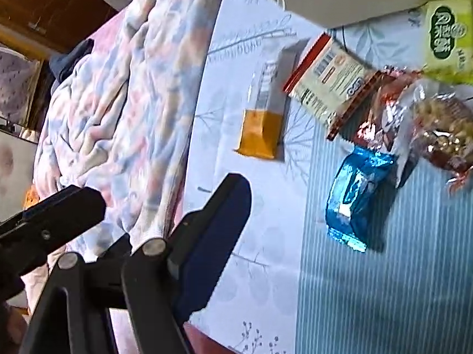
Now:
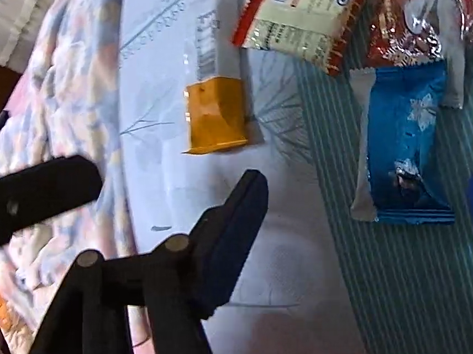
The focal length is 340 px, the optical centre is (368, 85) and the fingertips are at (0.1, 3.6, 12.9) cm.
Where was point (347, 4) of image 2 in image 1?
[352, 96]
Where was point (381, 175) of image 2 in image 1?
[332, 208]
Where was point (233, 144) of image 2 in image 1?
[265, 156]
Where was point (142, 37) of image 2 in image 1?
[226, 51]
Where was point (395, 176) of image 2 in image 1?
[338, 213]
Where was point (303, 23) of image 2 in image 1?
[324, 97]
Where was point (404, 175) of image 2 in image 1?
[343, 214]
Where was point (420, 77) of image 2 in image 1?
[374, 161]
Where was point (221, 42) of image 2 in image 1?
[275, 87]
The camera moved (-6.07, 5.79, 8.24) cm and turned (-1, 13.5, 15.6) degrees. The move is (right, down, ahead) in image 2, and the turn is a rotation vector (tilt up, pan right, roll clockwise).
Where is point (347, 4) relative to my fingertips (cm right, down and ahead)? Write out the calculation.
Same point in image 1: (352, 96)
Lens distortion: small
Without the rotation = (352, 96) rotated by (1, -13.5, -15.6) degrees = (273, 106)
Shift in y = 106 - 4 = 102 px
Pixels from centre = 106 - 85 = 21 px
Depth = (focal length * move down - pixels from centre * move ahead) / shift = (340 * 5.79 - 21 * 8.24) / 102 = (1968.6 - 173.04) / 102 = 1795.56 / 102 = 17.6 cm
Right of the camera = (x - centre x) * depth / focal length = (347 - 368) * 17.6 / 340 = -1.1 cm
Down from the camera = (y - centre y) * depth / focal length = (4 - 85) * 17.6 / 340 = -4.2 cm
From the fingertips = (right, down, depth) - fingertips = (-1.1, -4.2, 17.6) - (0.1, 3.6, 12.9) = (-1.2, -7.8, 4.7) cm
If I closed now, would that point be between the fingertips? no
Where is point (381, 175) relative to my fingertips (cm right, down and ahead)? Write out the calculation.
Same point in image 1: (332, 208)
Lens distortion: small
Without the rotation = (332, 208) rotated by (1, -13.5, -15.6) degrees = (285, 223)
Shift in x = 285 - 381 = -96 px
Pixels from centre = 285 - 368 = -83 px
Depth = (focal length * move right - pixels from centre * move ahead) / shift = (340 * (-6.07) - (-83) * 8.24) / (-96) = (-2063.8 - (-683.92)) / (-96) = -1379.88 / (-96) = 14.4 cm
Right of the camera = (x - centre x) * depth / focal length = (381 - 368) * 14.4 / 340 = 0.6 cm
Down from the camera = (y - centre y) * depth / focal length = (175 - 85) * 14.4 / 340 = 3.8 cm
From the fingertips = (right, down, depth) - fingertips = (0.6, 3.8, 14.4) - (0.1, 3.6, 12.9) = (0.5, 0.2, 1.5) cm
If I closed now, would that point be between the fingertips? maybe
